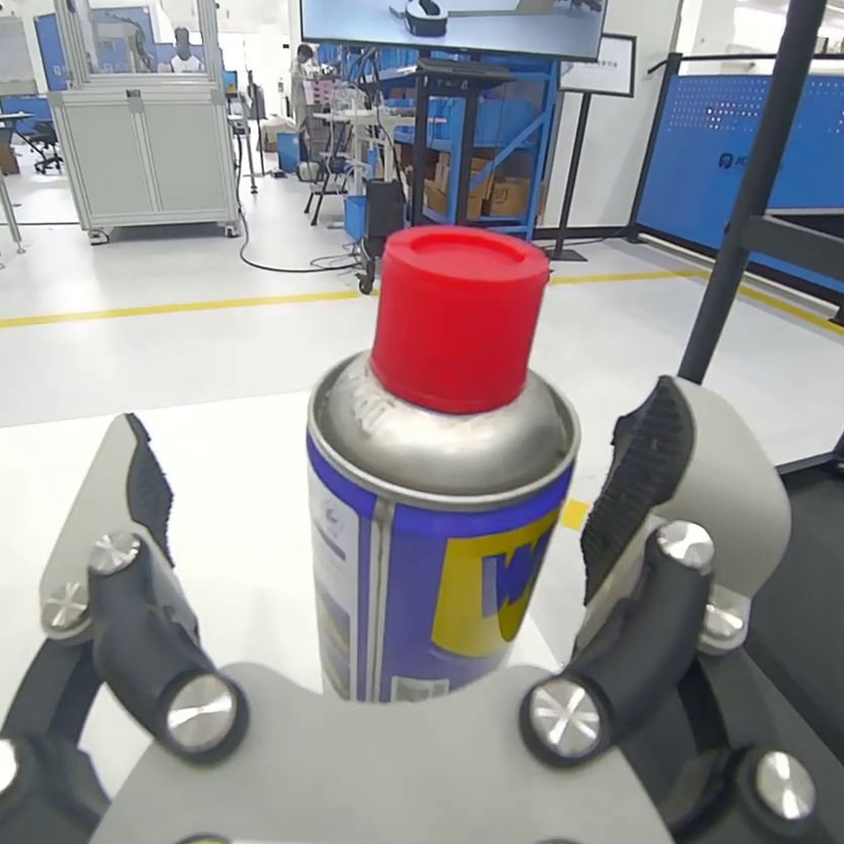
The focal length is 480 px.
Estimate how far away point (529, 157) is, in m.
2.982
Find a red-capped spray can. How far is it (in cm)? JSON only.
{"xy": [440, 478], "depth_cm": 9.3}
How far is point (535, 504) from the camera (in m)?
0.098
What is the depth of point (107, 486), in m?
0.095
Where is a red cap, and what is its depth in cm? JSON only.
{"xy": [460, 327], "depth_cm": 8.9}
